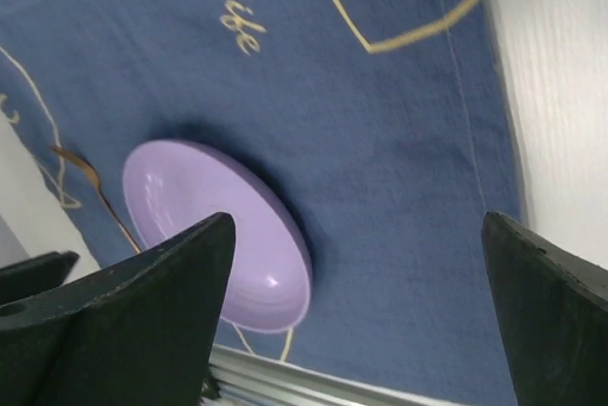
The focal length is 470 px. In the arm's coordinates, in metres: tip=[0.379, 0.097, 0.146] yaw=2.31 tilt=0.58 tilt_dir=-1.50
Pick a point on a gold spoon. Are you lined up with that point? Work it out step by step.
Gold spoon: at (76, 161)
Going straight down, the gripper lands at: (468, 87)
Offset right in the picture ≈ -0.400 m
Offset up in the picture ≈ -0.160 m
Picture right, in the arm's axes = (cos(yaw), sin(yaw)) = (cos(2.31), sin(2.31)) = (-0.674, 0.739)
Picture up, in the arm's axes = (-sin(yaw), cos(yaw)) = (-0.739, -0.674)
Move = offset right × picture right + offset up × picture up = -0.400 × (-0.674, 0.739) + (-0.160) × (-0.739, -0.674) = (0.388, -0.188) m
Goal = tip + move = (0.379, 0.097) + (0.388, -0.188) = (0.767, -0.091) m
Distance to move = √(0.388² + (-0.188)²) = 0.431 m
Lined up (within 0.02 m)? 0.431 ≥ 0.02, so no
